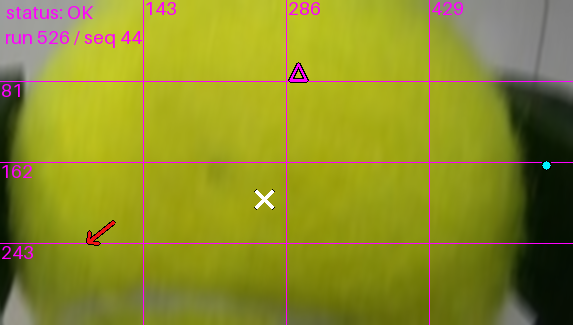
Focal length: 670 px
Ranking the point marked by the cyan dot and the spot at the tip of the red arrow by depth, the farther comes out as the point marked by the cyan dot.
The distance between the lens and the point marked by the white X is 5.8 centimetres.
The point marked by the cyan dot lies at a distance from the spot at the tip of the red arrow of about 5.9 centimetres.
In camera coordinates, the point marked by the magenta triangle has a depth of 6.2 centimetres.
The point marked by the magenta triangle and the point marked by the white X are 1.2 centimetres apart.
